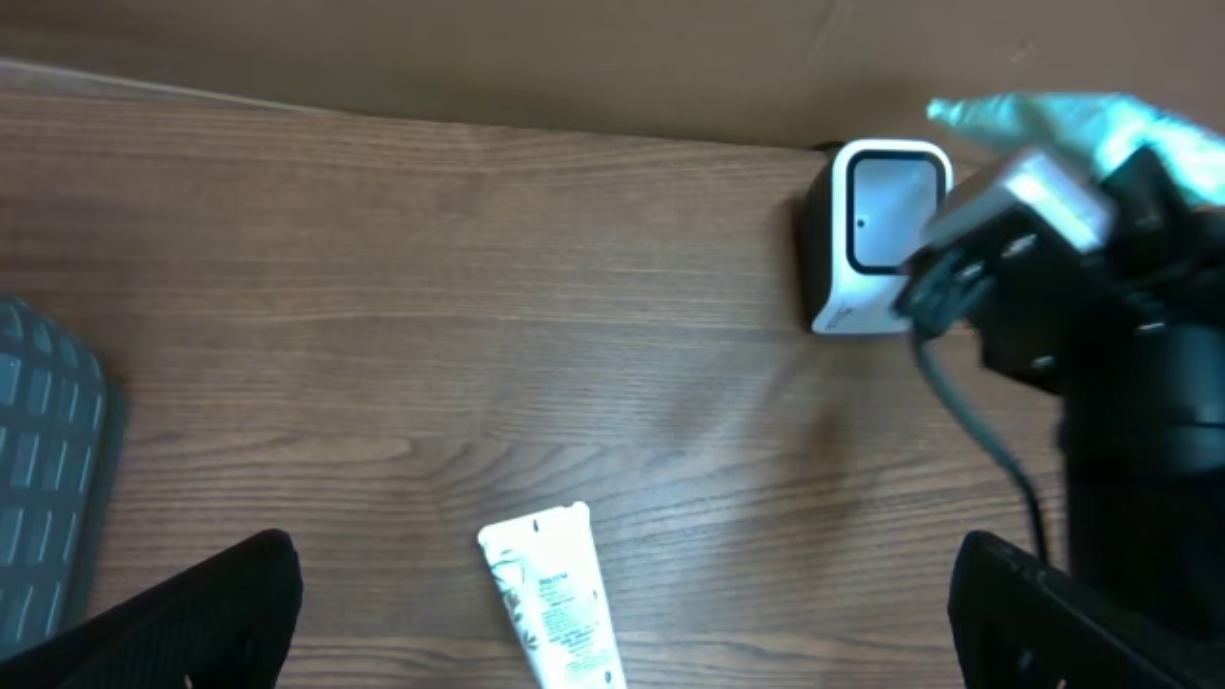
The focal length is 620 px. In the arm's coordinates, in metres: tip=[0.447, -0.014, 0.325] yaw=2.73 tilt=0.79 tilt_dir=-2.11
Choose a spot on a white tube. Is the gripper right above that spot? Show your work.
White tube: pixel (538, 546)
Spot straight below the gripper: (551, 558)
Error right in the image ≈ -0.008 m
Error up in the image ≈ 0.008 m
Image right, in the arm's axes = (cos(yaw), sin(yaw)) = (cos(2.73), sin(2.73)) = (-0.916, 0.400)
Image up, in the arm's axes = (-sin(yaw), cos(yaw)) = (-0.400, -0.916)
Move = error right × image right + error up × image up = -0.008 × (-0.916, 0.400) + 0.008 × (-0.400, -0.916) = (0.004, -0.011) m
Target = tip + move = (0.447, -0.014) + (0.004, -0.011) = (0.451, -0.025) m
Distance to move = √(0.004² + (-0.011)²) = 0.012 m
Lined up (within 0.02 m)? 0.012 < 0.02, so yes
